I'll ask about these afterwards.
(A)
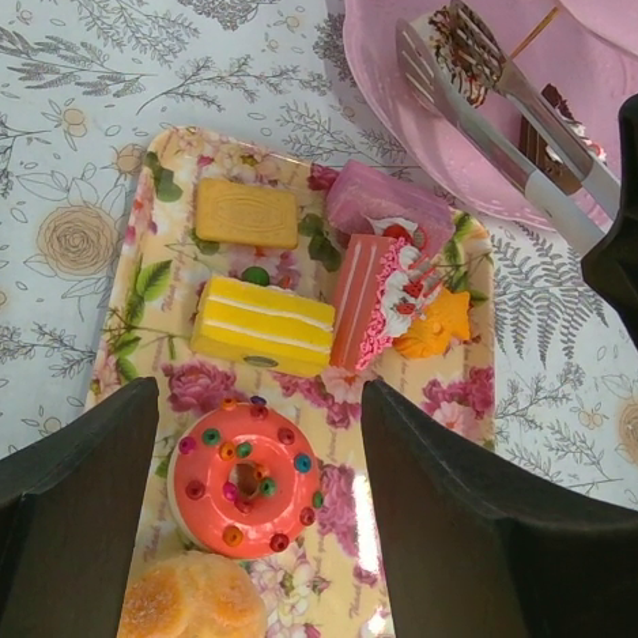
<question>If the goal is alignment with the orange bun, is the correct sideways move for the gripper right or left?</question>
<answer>left</answer>
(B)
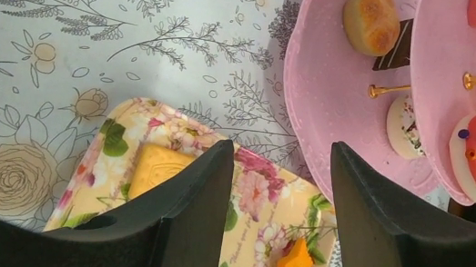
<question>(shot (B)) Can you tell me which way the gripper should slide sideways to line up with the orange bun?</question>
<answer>right</answer>
